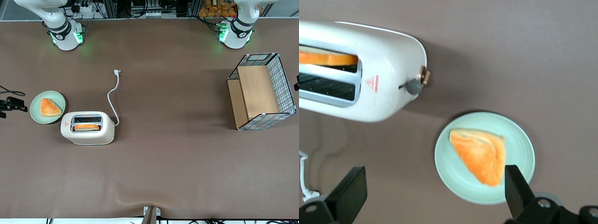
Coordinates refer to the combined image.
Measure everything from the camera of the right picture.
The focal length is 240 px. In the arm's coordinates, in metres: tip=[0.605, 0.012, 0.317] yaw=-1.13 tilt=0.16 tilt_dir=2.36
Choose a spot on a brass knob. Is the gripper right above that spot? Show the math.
Brass knob: at (425, 77)
Where the gripper would land: (473, 80)
Offset right in the picture ≈ -0.086 m
Offset up in the picture ≈ 0.013 m
Picture right, in the arm's axes = (cos(yaw), sin(yaw)) = (cos(-1.13), sin(-1.13)) = (0.427, -0.904)
Picture up, in the arm's axes = (-sin(yaw), cos(yaw)) = (0.904, 0.427)
Move = offset right * picture right + offset up * picture up = -0.086 * (0.427, -0.904) + 0.013 * (0.904, 0.427) = (-0.025, 0.083) m
Goal = tip + move = (0.605, 0.012) + (-0.025, 0.083) = (0.580, 0.095) m
Length of the move = sqrt((-0.025)^2 + 0.083^2) = 0.087 m
Lined up (within 0.02 m)? 0.087 >= 0.02, so no
